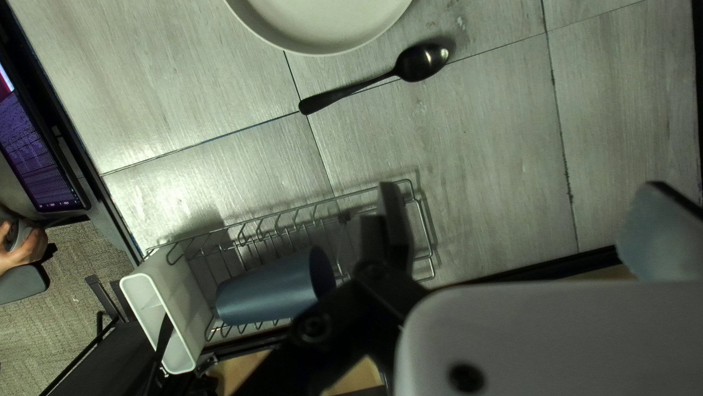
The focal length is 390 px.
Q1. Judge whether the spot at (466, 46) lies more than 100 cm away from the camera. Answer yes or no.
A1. No

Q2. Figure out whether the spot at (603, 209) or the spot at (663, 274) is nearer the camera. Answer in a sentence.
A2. It's the spot at (663, 274).

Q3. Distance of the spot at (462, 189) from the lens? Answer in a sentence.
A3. The spot at (462, 189) sits about 53.3 cm away.

